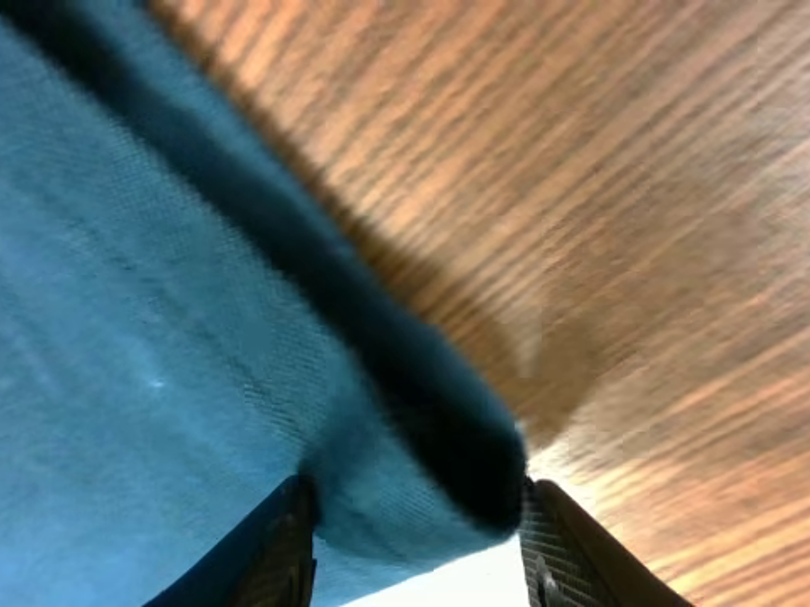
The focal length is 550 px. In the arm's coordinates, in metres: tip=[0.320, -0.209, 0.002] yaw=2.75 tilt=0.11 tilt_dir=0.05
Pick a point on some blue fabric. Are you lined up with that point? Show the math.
Blue fabric: at (161, 354)
Where the gripper would land: (427, 502)
Error right in the image ≈ -0.048 m
Error up in the image ≈ 0.021 m
Image right, in the arm's axes = (cos(yaw), sin(yaw)) = (cos(2.75), sin(2.75)) = (-0.924, 0.382)
Image up, in the arm's axes = (-sin(yaw), cos(yaw)) = (-0.382, -0.924)
Move = error right · image right + error up · image up = -0.048 · (-0.924, 0.382) + 0.021 · (-0.382, -0.924) = (0.036, -0.038) m
Goal = tip + move = (0.320, -0.209) + (0.036, -0.038) = (0.356, -0.247) m
Distance to move = √(0.036² + (-0.038)²) = 0.052 m
Lined up (within 0.02 m)? 0.052 ≥ 0.02, so no
